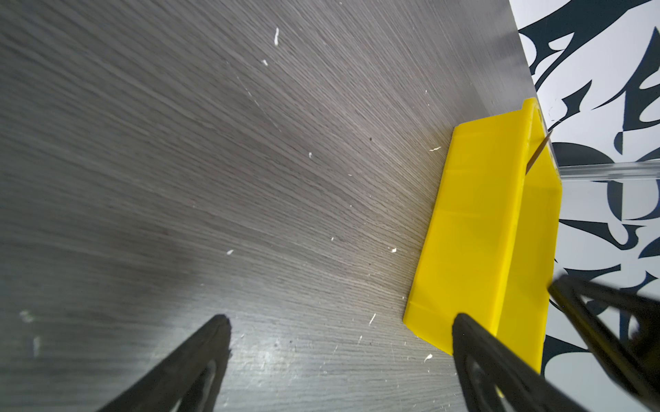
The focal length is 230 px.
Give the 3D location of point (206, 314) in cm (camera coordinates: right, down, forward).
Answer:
(-6.4, 5.3, 11.6)

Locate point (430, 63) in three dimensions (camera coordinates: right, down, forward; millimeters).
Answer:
(104, -137, 244)

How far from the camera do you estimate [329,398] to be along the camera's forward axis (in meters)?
0.17

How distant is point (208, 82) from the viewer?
11.6 cm

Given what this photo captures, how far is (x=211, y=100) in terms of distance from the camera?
117 millimetres

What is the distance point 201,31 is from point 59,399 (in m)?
0.15

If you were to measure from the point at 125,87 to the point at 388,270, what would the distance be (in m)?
0.20

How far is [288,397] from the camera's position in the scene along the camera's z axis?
0.15 meters

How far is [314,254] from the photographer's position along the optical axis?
0.515 feet

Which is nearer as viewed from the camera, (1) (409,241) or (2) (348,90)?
(2) (348,90)

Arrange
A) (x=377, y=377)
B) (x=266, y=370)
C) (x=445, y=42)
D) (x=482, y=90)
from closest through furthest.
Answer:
(x=266, y=370)
(x=377, y=377)
(x=445, y=42)
(x=482, y=90)

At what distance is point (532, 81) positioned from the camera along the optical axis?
0.52 m

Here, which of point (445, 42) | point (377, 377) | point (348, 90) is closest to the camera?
point (348, 90)

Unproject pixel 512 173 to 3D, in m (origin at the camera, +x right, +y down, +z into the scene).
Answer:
(0.155, -0.023, 0.199)

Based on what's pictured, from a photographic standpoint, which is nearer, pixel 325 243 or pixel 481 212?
pixel 325 243

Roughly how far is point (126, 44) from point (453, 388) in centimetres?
42.4

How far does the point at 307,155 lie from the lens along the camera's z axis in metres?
0.15

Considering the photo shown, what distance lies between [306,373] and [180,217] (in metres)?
0.12

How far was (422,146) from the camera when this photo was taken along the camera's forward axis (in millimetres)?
238

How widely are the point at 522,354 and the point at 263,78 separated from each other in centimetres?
35.9

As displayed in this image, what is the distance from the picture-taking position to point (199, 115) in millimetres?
114

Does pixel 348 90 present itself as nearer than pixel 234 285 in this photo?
No

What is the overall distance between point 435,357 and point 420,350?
3.8 centimetres
